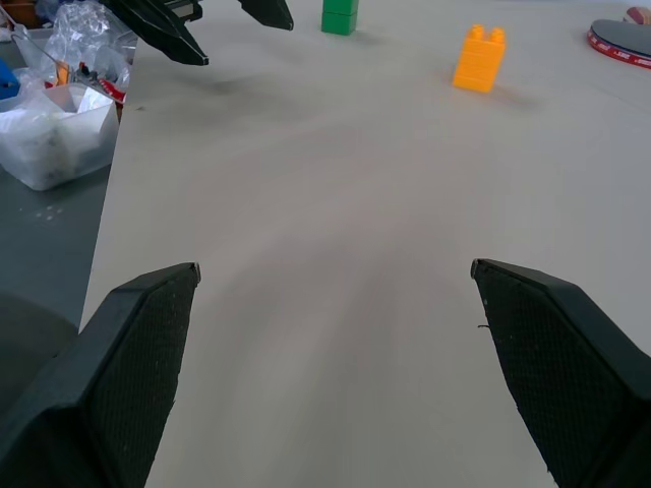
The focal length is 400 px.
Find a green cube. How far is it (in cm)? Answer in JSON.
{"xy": [340, 17], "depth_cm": 41.2}
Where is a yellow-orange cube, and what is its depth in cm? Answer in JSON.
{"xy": [480, 60], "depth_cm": 31.6}
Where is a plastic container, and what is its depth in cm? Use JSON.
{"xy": [56, 131], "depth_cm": 118.7}
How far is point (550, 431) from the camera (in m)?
0.070
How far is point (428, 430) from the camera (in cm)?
11.4
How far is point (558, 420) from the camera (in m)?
0.068
